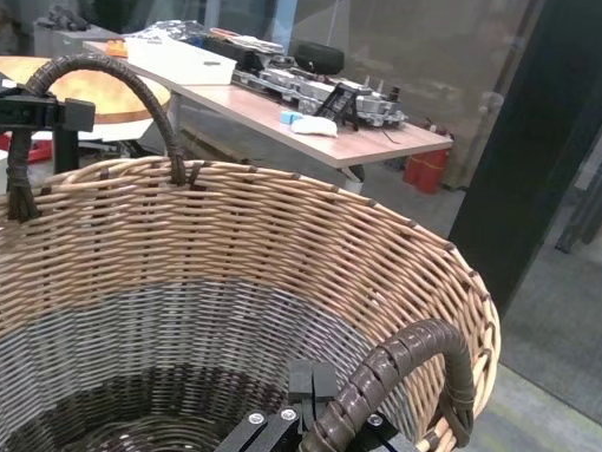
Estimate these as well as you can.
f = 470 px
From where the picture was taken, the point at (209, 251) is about 0.4m away.
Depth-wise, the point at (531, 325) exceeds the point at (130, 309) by 1.3m.
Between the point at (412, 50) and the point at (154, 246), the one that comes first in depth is the point at (154, 246).
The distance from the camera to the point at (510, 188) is 1.6m.
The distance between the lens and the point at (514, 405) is 1.6m.
